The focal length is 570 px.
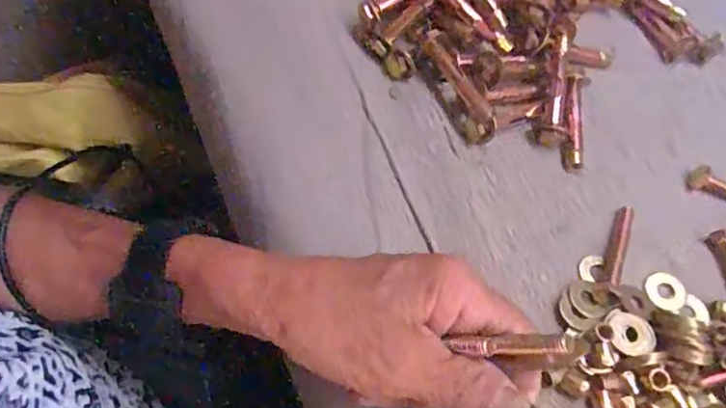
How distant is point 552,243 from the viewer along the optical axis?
1.034ft

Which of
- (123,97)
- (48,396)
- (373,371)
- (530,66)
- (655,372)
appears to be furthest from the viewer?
(123,97)

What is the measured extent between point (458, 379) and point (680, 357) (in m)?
0.131

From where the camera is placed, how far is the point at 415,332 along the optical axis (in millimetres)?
211

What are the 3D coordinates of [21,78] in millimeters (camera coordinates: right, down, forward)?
(-301, -110, 479)

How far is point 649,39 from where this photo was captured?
0.390m

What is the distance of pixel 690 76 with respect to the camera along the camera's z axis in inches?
15.27

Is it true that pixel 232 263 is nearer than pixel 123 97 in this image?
Yes

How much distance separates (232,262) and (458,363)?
0.324 feet

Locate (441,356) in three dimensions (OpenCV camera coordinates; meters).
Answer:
(0.028, 0.056, 0.210)

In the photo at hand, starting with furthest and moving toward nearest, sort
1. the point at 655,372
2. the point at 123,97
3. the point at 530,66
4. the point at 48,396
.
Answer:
the point at 123,97, the point at 530,66, the point at 655,372, the point at 48,396

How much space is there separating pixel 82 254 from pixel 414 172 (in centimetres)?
17.8

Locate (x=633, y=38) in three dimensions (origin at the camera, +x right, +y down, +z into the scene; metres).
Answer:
(0.174, -0.107, 0.386)

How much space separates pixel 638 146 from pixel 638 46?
0.072 metres

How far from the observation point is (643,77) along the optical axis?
0.378 m

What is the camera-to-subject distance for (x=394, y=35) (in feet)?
1.130

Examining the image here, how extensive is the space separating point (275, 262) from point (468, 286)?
7.8 cm

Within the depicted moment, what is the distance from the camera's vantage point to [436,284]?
0.219m

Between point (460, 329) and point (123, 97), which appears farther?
point (123, 97)

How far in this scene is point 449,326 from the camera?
0.218 m

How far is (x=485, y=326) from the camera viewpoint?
0.220 metres

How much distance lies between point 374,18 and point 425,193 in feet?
0.364
